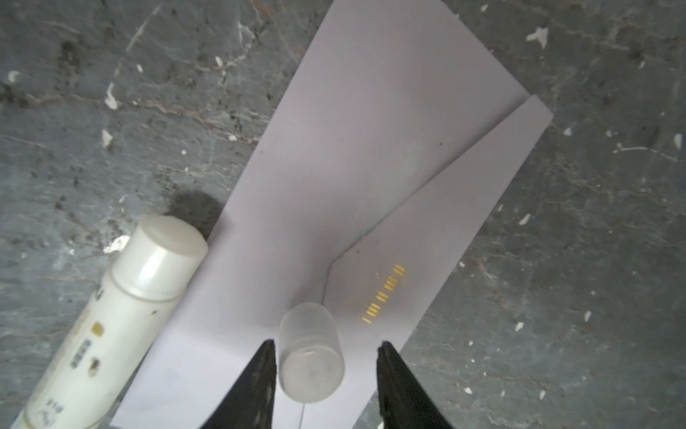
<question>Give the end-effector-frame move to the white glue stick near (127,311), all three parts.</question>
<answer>Left 6.5 centimeters, then up 2.5 centimeters, then back 0.3 centimeters</answer>
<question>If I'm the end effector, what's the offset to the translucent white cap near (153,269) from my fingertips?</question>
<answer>Left 5.6 centimeters, then up 3.7 centimeters, then forward 0.2 centimeters</answer>
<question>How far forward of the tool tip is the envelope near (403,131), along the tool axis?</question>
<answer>4.7 centimeters</answer>
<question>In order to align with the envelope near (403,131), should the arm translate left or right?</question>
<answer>Right</answer>
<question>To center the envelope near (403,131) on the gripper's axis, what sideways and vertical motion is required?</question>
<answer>Right 3.5 centimeters, then up 7.1 centimeters</answer>
